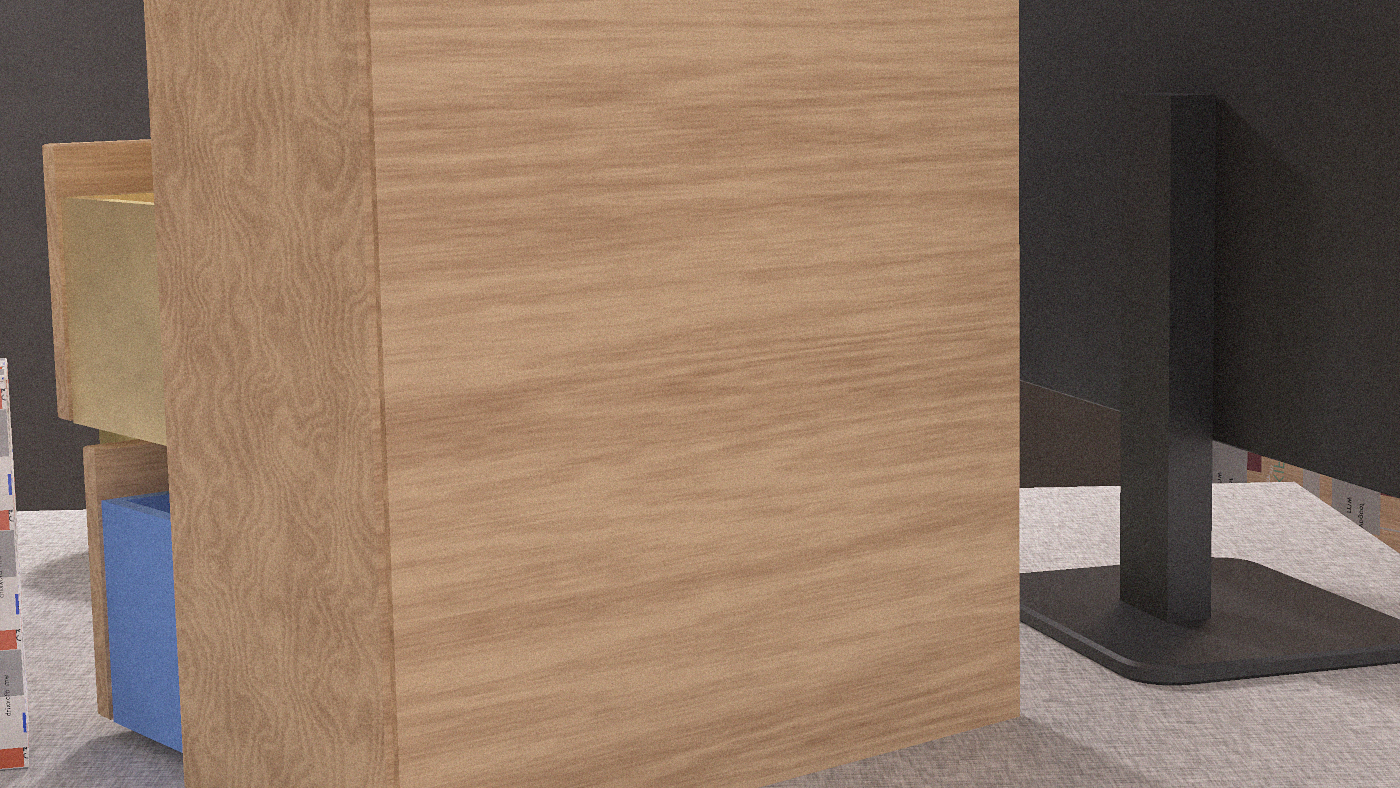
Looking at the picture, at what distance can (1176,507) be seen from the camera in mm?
1248

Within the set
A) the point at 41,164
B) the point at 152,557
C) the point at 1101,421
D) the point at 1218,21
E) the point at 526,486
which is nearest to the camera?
the point at 526,486

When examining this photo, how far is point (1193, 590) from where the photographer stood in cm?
125.7

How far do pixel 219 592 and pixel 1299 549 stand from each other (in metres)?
0.735

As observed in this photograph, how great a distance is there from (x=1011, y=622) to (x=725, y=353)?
0.218 metres

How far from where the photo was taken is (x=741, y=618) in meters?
1.009

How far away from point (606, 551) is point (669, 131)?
0.550 feet

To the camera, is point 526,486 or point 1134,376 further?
point 1134,376

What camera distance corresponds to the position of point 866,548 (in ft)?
3.446

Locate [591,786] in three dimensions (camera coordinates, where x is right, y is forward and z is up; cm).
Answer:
(-4.3, 96.7, -15.6)

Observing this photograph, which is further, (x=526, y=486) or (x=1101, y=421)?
(x=1101, y=421)

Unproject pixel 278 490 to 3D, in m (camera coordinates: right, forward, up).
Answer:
(-0.165, 0.950, -0.038)

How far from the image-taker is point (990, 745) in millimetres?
1078

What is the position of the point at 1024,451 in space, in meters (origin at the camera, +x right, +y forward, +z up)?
(0.623, 4.668, -0.110)

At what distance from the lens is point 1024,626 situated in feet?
4.248

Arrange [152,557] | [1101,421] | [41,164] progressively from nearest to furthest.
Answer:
[152,557], [41,164], [1101,421]

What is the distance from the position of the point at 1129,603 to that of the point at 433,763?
0.503 m

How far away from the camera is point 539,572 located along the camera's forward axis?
94.0 centimetres

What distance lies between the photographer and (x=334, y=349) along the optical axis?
2.970 ft

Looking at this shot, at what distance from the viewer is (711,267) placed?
98.0cm

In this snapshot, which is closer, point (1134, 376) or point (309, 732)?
point (309, 732)

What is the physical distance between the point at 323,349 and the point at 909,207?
0.275 m

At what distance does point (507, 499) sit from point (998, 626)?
28.5 centimetres
